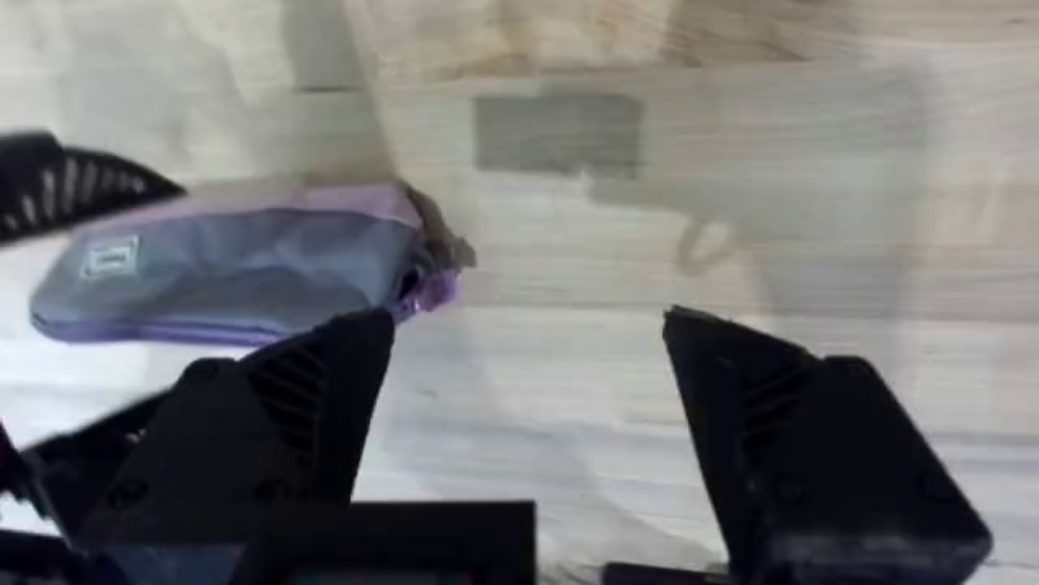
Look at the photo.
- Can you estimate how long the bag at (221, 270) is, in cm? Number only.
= 22.1
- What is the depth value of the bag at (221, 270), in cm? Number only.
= 29.8
